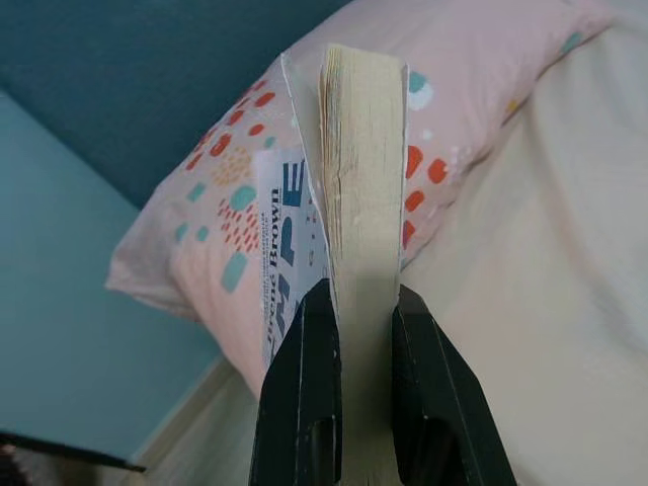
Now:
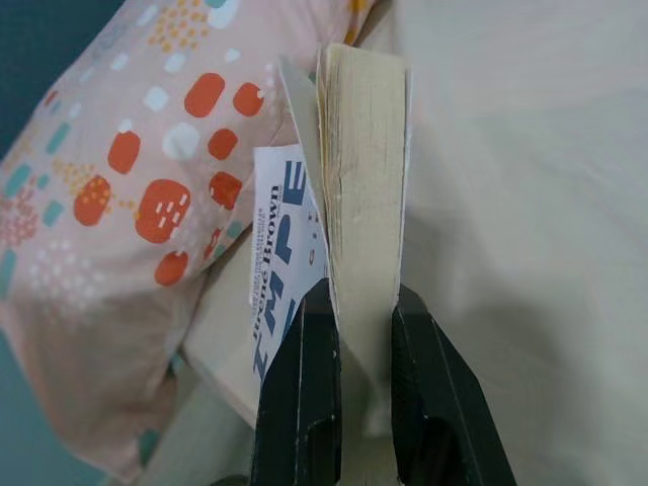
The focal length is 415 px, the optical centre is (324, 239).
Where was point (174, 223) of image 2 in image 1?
hidden
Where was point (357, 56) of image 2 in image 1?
moved
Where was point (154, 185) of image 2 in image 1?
hidden
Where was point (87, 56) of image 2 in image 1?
[281, 97]
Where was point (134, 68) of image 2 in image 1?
hidden
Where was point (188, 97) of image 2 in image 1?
hidden
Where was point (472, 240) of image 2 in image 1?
[621, 315]
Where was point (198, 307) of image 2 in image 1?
hidden
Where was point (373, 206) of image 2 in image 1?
moved
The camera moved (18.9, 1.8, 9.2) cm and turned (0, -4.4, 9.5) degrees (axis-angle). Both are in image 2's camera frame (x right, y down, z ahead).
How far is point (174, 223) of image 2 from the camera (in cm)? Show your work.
In image 1: hidden, so can't triangulate
Estimated depth ≈ 29.7 cm
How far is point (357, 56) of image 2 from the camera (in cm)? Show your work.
In image 1: it moved, so can't triangulate
Estimated depth ≈ 8.7 cm
